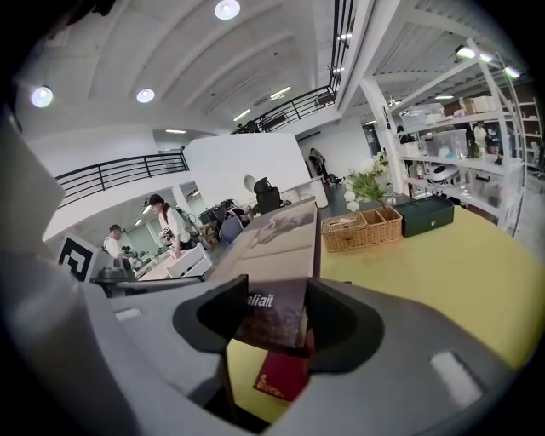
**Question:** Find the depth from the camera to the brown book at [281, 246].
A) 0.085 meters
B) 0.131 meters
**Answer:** B

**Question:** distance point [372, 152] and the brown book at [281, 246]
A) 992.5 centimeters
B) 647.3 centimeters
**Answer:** B

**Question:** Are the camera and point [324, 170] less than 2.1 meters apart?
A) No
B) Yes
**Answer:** A

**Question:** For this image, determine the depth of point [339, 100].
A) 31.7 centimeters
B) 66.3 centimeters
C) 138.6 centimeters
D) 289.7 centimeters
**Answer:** D

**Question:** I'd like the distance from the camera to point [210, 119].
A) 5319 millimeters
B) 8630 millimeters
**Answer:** A

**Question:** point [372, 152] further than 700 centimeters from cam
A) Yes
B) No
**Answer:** B

